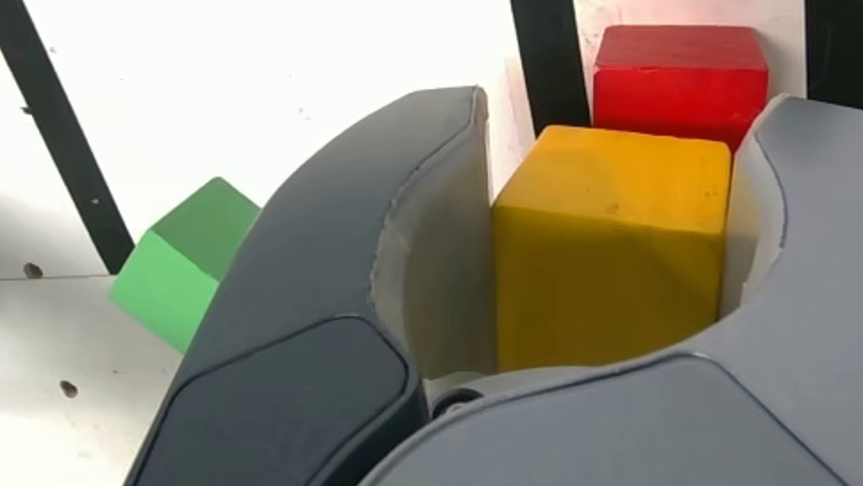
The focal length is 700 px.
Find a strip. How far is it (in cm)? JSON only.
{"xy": [25, 68], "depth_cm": 25.3}
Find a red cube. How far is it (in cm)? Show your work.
Position in the image: (683, 79)
Edges: (592, 88), (769, 88)
Size in the image = 769 − 592 = 177 px
Actual size ≈ 4.0 cm
Distance from the camera = focal length × actual size / size in the image = 700 × 4.0 / 177 = 15.8 cm
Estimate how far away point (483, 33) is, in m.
0.209
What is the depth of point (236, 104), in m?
0.239
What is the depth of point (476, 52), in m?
0.212
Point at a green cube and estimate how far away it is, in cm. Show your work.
Position in the image: (186, 261)
Edges: (144, 326), (221, 179)
Size in the image = √((221 − 144)² + (326 − 179)²) = 166 px
Actual size ≈ 5.6 cm
Distance from the camera = focal length × actual size / size in the image = 700 × 5.6 / 166 = 23.6 cm
